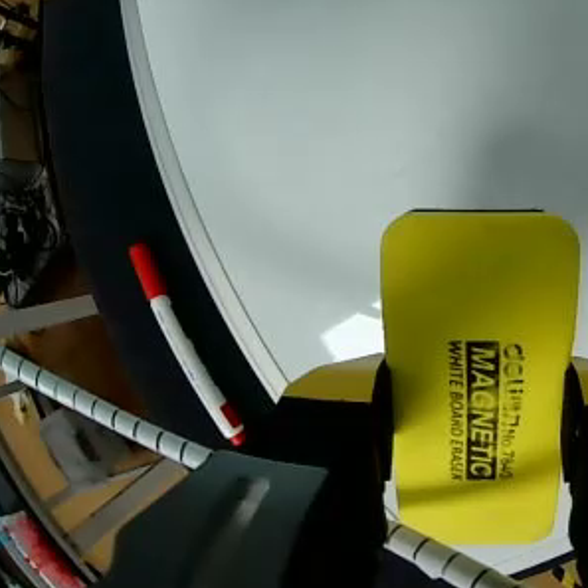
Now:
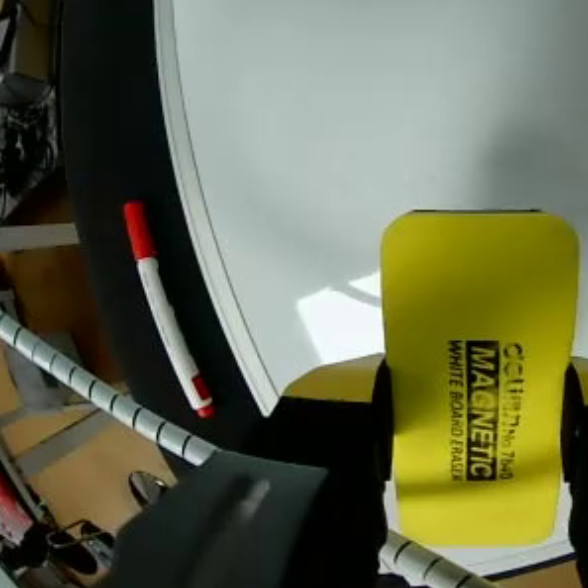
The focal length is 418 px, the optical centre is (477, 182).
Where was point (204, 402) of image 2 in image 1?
[236, 430]
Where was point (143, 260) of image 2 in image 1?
[155, 299]
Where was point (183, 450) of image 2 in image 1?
hidden
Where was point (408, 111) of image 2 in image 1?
[388, 115]
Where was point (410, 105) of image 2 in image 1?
[388, 109]
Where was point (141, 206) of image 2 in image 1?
[146, 248]
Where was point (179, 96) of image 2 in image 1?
[168, 139]
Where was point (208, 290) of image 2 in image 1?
[225, 320]
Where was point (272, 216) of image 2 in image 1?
[274, 238]
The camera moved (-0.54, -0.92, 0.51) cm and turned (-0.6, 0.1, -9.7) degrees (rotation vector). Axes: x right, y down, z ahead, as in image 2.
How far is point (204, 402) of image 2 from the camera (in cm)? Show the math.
Match in image 1: (236, 430)
Lens distortion: too large to triangulate
Depth by eye ≈ 19.4 cm
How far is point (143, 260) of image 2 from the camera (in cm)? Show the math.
Match in image 1: (155, 299)
Lens distortion: too large to triangulate
Depth by eye ≈ 19.5 cm
